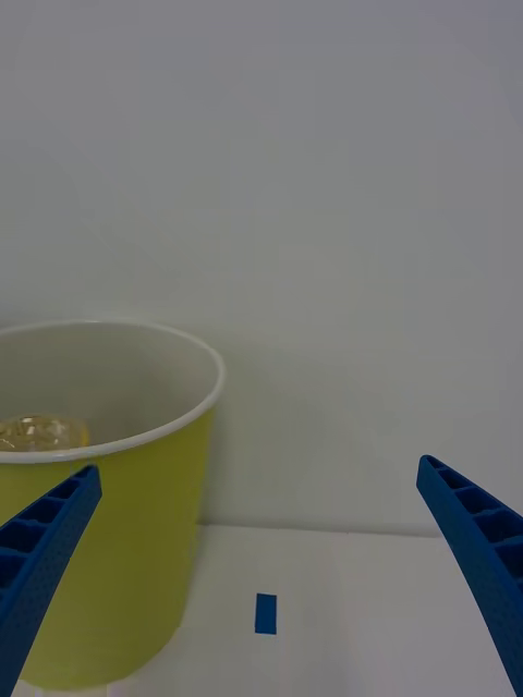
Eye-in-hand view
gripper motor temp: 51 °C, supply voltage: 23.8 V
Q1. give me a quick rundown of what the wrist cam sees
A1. Two blue gripper fingers come in from the left and right edges over a white surface with a plain pale wall behind it. A round container stands on the left, partly cut off by the frame, with something clear and shiny inside. There's also a small blue rectangle on the white surface near the bottom.

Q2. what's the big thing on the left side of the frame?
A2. A yellow-green bin with a white rim

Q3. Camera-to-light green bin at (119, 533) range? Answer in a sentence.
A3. The camera is separated from the light green bin at (119, 533) by 256 mm.

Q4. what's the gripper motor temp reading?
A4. The gripper motor is at 51 °C.

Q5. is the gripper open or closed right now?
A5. It's open, with a wide gap between the two fingers.

